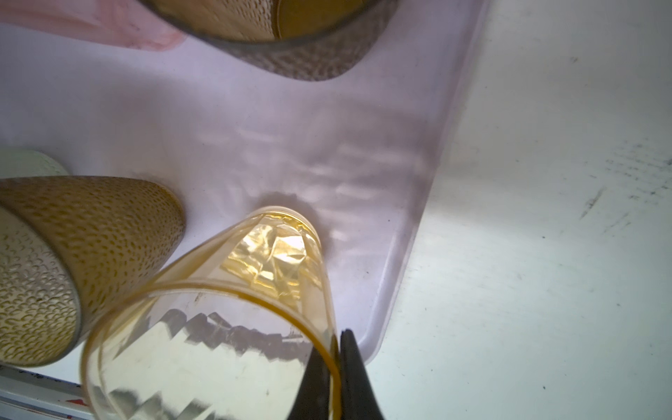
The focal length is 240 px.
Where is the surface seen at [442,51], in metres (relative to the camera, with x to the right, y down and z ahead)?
(0.056, -0.076, 0.124)

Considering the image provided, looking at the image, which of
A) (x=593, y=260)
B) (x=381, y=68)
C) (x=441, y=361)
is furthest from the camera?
(x=441, y=361)

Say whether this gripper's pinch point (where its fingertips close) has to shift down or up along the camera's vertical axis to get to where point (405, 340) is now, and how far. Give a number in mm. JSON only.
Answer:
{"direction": "down", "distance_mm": 46}

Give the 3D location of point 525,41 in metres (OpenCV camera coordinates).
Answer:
(0.099, -0.081, 0.123)

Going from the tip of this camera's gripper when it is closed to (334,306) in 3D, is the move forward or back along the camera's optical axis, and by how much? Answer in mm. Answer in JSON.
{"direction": "forward", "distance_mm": 78}

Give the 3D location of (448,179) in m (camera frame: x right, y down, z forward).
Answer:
(0.069, -0.015, 0.145)

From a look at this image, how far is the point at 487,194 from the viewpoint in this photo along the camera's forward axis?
146 millimetres

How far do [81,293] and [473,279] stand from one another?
0.675ft

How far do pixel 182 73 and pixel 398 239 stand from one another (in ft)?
0.521

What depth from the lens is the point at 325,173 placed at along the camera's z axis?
148 mm

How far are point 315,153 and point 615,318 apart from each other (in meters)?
0.233

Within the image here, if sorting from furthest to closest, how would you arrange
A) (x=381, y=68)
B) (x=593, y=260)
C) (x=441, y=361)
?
1. (x=441, y=361)
2. (x=593, y=260)
3. (x=381, y=68)

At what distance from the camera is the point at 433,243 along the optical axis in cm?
15.8

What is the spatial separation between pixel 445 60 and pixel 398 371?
0.208 meters

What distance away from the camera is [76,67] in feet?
0.450

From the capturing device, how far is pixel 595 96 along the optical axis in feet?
0.420

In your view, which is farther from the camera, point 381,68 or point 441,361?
point 441,361

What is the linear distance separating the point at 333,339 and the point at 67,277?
10.0 cm

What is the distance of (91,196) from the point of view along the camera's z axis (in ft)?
0.348

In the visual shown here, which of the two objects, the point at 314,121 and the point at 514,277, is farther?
the point at 514,277

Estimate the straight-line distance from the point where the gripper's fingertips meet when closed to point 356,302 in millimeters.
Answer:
80

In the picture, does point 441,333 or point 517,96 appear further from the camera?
point 441,333

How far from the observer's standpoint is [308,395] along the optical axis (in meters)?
0.063

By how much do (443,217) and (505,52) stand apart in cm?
9.0

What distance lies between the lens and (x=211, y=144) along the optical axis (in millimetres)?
145

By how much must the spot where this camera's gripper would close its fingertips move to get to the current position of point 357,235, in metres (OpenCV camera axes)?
(0.016, -0.032, 0.063)

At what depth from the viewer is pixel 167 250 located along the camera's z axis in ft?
0.461
